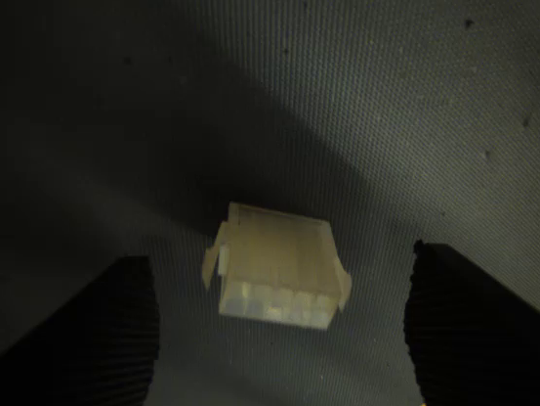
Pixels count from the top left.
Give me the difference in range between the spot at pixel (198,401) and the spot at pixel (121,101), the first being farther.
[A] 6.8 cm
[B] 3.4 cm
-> A
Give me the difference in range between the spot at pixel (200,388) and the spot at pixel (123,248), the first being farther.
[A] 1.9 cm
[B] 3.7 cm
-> B
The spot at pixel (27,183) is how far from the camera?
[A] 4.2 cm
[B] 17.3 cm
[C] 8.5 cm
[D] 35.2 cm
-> B
